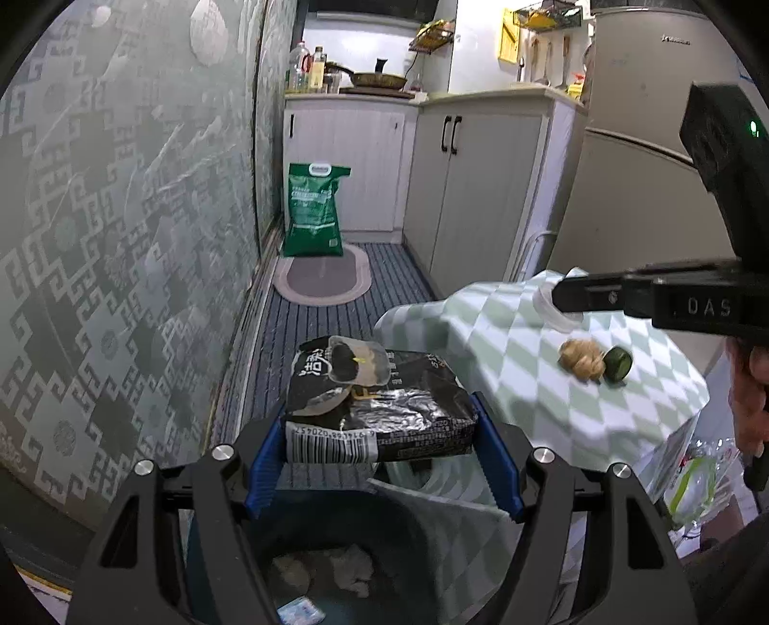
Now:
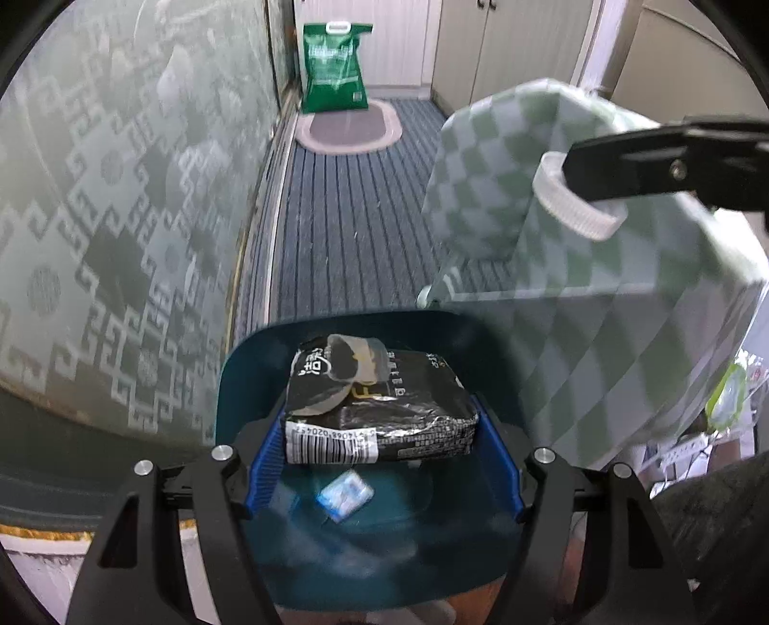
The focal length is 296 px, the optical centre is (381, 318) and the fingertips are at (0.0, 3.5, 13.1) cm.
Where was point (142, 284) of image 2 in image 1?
[132, 437]
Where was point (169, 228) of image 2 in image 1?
[153, 390]
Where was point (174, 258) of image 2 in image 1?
[157, 416]
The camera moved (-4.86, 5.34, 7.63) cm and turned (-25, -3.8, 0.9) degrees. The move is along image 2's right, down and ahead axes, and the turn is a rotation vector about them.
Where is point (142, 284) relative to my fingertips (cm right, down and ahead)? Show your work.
Same point in image 1: (132, 437)
Lens distortion: too large to triangulate
Depth by eye: about 18.3 cm
Right of the camera: about -19.7 cm
Down from the camera: about -2.8 cm
Offset = (right, down, depth) - fingertips = (-19.7, -2.8, 18.3) - (0.0, 3.5, 13.1) = (-19.7, -6.3, 5.2) cm
Would the fingertips close on that exact spot? no
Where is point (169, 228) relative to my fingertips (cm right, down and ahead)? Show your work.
Same point in image 1: (153, 390)
Lens distortion: too large to triangulate
Depth by eye: about 22.5 cm
Right of the camera: about -20.8 cm
Down from the camera: about -8.9 cm
Offset = (right, down, depth) - fingertips = (-20.8, -8.9, 22.5) - (0.0, 3.5, 13.1) = (-20.8, -12.4, 9.4) cm
Would the fingertips close on that exact spot? no
